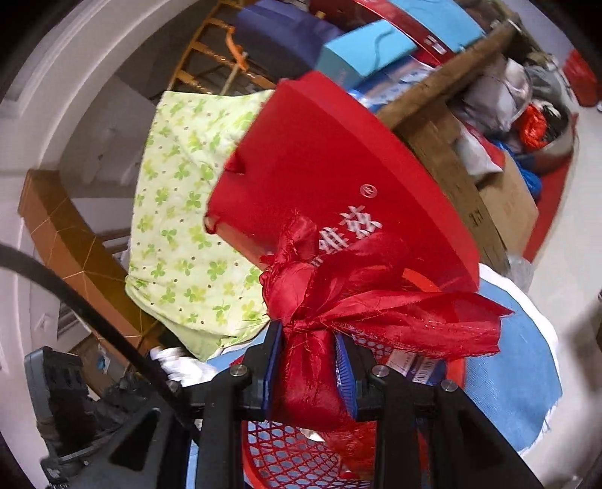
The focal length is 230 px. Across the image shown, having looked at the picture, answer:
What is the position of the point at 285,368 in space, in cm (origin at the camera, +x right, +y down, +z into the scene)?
(-0.9, 4.7, 9.8)

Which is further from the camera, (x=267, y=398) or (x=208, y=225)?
(x=208, y=225)

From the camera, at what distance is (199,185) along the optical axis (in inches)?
43.35

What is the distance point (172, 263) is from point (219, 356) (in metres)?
0.628

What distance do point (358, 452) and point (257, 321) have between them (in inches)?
37.67

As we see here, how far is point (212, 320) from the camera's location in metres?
1.102

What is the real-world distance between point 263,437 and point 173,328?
1.296 metres

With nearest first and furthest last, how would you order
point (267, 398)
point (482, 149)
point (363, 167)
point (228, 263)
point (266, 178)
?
point (267, 398) < point (363, 167) < point (266, 178) < point (482, 149) < point (228, 263)

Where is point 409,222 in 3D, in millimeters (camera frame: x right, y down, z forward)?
(109, -45, 221)

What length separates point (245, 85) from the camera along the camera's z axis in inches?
45.65

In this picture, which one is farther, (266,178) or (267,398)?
(266,178)

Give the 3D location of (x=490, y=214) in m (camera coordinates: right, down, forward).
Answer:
(0.519, -0.144, 0.482)

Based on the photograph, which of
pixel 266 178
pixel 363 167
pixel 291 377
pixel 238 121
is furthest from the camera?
pixel 238 121

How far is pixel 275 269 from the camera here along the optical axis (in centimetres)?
13.4

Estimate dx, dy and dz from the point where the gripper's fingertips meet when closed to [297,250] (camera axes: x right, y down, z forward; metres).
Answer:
(-0.006, -0.046, 0.013)

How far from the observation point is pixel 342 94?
0.201m

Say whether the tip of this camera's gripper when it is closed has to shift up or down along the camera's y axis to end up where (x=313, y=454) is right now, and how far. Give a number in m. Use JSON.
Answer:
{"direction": "down", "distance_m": 0.177}

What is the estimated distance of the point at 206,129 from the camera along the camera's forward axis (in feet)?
2.716

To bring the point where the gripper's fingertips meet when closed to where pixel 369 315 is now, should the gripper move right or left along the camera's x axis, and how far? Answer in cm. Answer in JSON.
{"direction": "right", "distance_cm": 2.9}

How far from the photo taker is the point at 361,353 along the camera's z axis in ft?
0.296

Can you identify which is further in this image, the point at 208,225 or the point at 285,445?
the point at 208,225

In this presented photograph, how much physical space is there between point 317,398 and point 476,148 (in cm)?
68.9

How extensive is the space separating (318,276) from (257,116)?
0.568ft

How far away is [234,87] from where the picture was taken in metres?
1.093

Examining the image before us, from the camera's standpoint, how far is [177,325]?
122.6 cm

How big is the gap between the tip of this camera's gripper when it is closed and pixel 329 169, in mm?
154
